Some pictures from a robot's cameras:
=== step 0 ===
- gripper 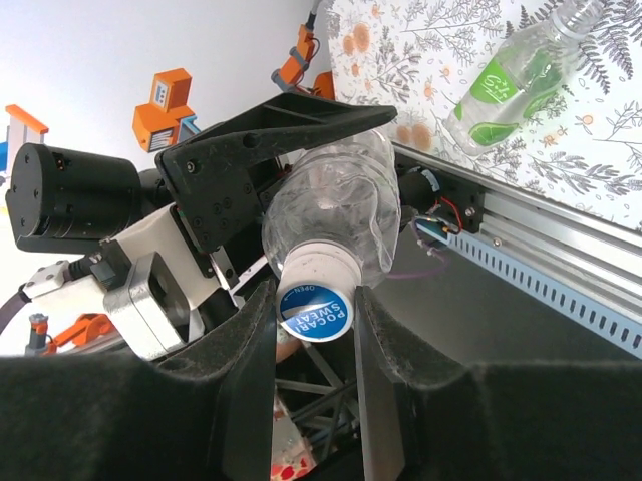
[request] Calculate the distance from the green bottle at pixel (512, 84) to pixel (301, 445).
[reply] about 340.0 cm
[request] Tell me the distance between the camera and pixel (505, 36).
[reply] about 39.1 cm
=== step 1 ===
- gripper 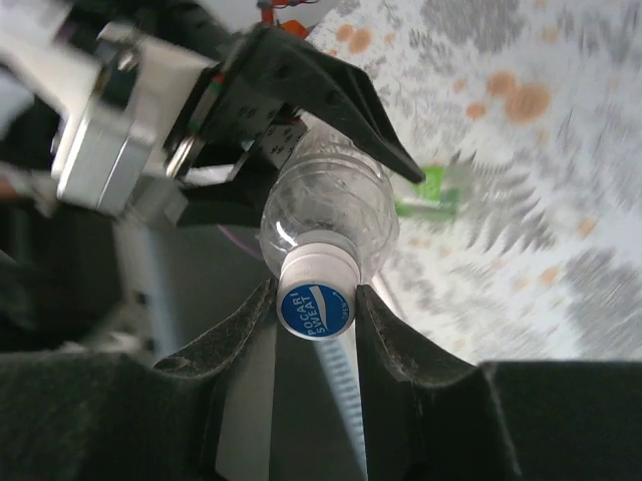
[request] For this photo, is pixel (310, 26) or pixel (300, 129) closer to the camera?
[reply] pixel (300, 129)
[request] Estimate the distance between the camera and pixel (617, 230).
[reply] about 36.9 cm
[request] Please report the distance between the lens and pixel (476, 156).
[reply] about 46.4 cm
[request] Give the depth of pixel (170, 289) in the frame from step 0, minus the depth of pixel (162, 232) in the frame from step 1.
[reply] -66.8 cm
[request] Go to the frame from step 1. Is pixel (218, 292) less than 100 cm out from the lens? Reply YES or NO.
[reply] YES
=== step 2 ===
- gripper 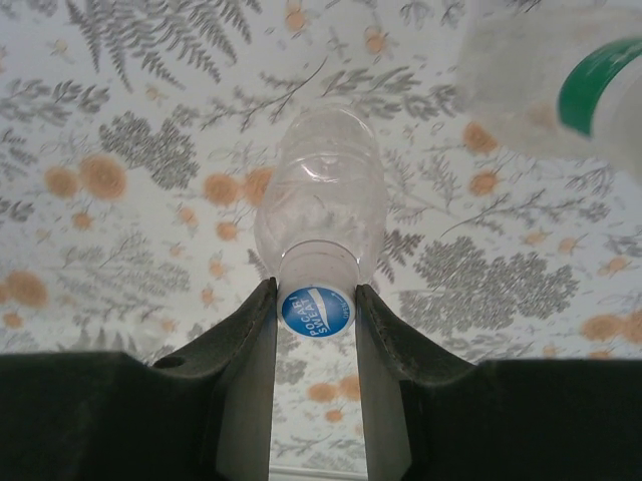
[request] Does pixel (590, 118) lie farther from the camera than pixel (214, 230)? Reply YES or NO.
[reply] NO
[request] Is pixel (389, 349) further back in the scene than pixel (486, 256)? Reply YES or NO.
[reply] NO
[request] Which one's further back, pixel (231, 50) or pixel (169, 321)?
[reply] pixel (169, 321)
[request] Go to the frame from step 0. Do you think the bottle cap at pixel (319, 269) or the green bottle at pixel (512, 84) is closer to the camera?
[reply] the bottle cap
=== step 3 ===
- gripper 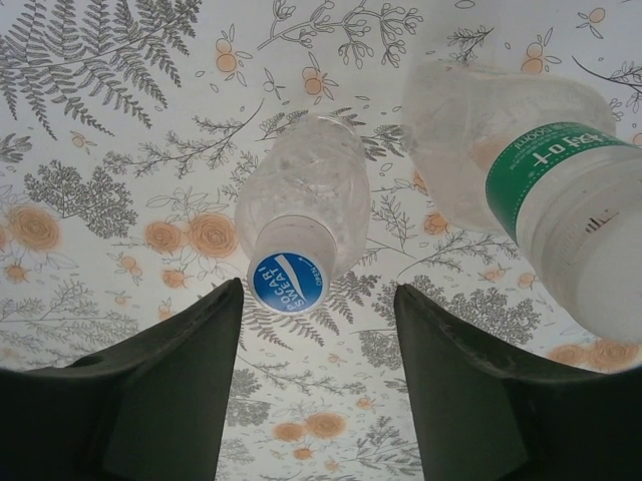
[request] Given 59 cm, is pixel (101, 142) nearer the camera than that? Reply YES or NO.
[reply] YES
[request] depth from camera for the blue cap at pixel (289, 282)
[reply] about 13.6 cm
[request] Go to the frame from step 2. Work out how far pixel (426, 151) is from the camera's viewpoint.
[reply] about 30.6 cm
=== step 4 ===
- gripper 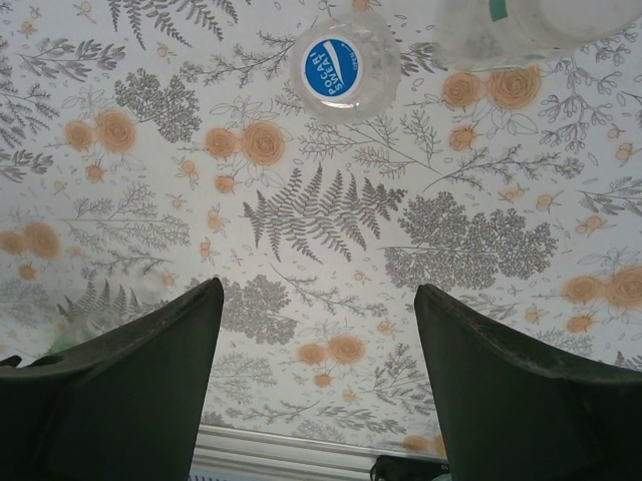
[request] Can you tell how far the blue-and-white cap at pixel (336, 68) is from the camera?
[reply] about 17.8 cm
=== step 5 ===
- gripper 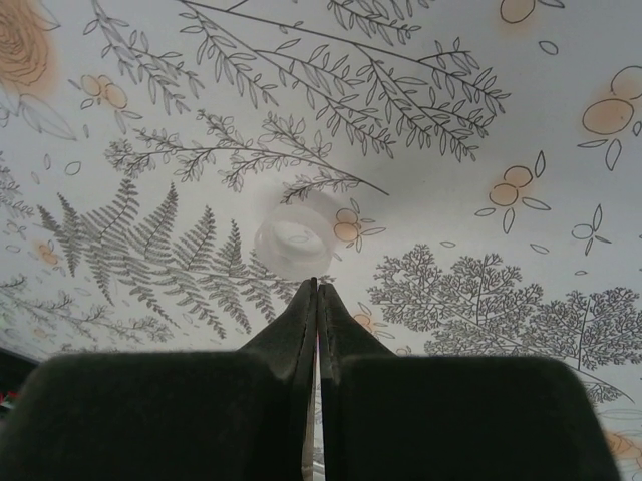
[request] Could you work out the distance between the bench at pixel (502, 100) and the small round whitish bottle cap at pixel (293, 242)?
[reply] about 9.8 cm
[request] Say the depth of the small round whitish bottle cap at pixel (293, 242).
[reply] about 17.5 cm
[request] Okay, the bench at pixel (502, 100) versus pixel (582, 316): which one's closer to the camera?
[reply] the bench at pixel (502, 100)
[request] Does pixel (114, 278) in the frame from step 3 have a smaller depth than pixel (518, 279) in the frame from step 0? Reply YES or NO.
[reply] YES
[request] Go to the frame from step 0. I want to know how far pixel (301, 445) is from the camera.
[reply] about 319.3 cm
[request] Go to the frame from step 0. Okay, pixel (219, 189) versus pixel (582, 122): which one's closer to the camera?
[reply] pixel (219, 189)
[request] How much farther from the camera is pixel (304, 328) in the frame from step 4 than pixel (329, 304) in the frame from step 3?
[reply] 9.7 cm
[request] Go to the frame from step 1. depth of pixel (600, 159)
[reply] about 38.6 cm
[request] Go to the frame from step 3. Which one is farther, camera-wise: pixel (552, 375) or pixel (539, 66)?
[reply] pixel (539, 66)
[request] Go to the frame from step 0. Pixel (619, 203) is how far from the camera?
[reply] about 35.5 cm
